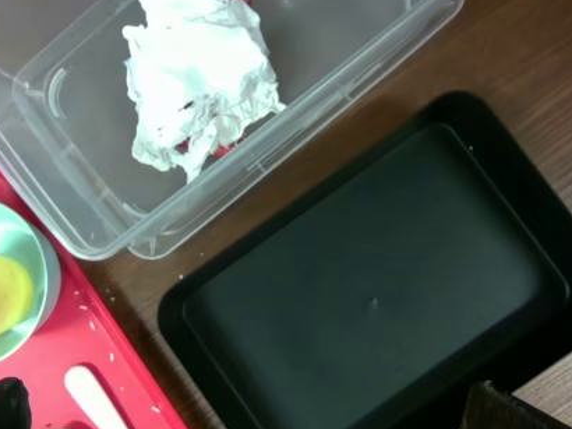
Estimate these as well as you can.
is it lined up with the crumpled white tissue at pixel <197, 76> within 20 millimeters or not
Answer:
nope
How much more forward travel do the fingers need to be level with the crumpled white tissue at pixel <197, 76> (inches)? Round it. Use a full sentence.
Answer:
Only counting the approach direction, the crumpled white tissue at pixel <197, 76> is forward of the fingertip plane by 10 inches.
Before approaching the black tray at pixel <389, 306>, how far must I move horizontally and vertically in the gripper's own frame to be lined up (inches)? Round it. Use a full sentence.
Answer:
The in-plane displacement from the gripper axis to the black tray at pixel <389, 306> amounts to 4 inches right and 5 inches down.
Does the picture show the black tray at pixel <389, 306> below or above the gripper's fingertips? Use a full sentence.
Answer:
The black tray at pixel <389, 306> appears above the gripper's fingertips in the picture.
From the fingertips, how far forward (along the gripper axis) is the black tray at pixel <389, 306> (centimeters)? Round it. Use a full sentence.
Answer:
In the gripper's forward direction, the gap from the tips to the black tray at pixel <389, 306> measures 22 centimeters.
